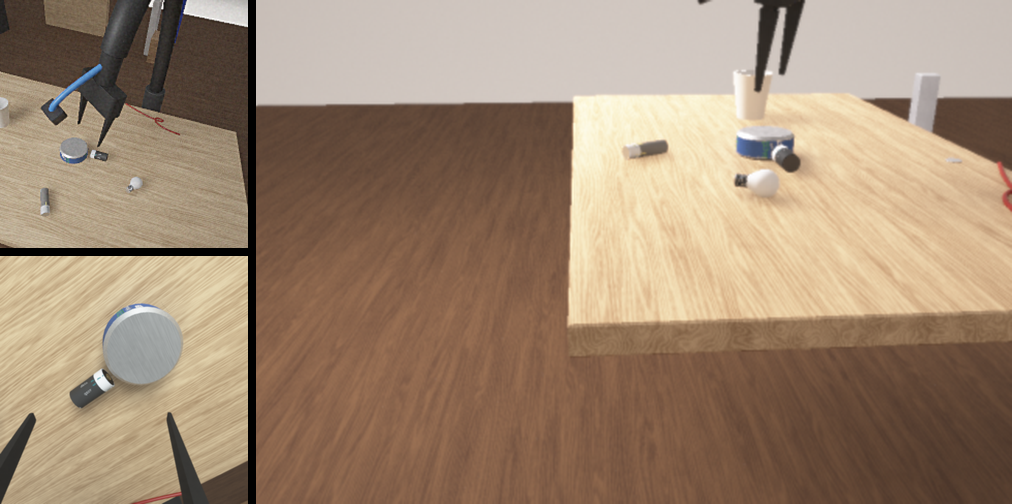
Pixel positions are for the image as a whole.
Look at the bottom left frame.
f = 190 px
fingertip plane to the can (cm):
8.5
claw tip to the battery distance (cm):
9.3
end effector lateral offset to the can (cm; use signs: + is right):
3.4
